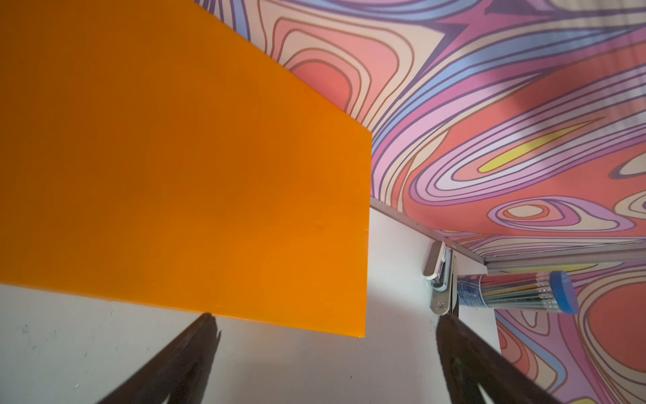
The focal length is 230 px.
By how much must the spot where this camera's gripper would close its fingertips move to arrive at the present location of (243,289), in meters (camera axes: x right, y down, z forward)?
(-0.062, 0.015, 0.080)

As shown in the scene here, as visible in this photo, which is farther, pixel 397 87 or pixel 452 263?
pixel 452 263

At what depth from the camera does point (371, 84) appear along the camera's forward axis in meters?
0.285

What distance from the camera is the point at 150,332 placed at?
0.225 m

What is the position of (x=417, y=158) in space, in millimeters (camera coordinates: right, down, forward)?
(160, -64, 385)

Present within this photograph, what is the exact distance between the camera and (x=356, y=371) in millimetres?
345

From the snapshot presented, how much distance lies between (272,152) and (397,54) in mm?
173

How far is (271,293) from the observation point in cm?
18.6

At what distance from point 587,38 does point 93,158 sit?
43.0 centimetres

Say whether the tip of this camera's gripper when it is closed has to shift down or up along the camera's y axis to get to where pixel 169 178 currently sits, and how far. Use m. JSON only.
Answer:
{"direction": "up", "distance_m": 0.064}

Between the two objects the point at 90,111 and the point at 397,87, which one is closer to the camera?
the point at 90,111

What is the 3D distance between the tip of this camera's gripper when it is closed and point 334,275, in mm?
134

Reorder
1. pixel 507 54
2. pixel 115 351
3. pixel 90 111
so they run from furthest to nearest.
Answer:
pixel 507 54, pixel 115 351, pixel 90 111

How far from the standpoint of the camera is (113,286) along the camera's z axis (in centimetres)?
13.4

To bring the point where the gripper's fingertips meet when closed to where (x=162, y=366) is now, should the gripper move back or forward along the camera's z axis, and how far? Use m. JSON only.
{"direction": "back", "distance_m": 0.028}

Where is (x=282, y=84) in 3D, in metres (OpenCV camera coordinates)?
(-0.046, -0.121, 0.256)

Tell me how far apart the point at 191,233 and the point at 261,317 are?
0.080 meters

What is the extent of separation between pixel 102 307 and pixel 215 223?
149 mm

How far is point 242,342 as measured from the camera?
0.268m

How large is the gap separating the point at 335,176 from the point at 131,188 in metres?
0.185

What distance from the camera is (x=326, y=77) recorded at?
0.283 m

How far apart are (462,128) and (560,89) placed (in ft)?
0.333

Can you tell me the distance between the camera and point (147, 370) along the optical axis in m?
0.066

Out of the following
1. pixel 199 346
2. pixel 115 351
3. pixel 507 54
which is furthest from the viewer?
pixel 507 54

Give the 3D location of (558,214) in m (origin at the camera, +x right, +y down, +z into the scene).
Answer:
(0.494, 0.031, 0.474)

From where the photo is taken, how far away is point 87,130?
147mm

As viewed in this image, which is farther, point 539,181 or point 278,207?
point 539,181
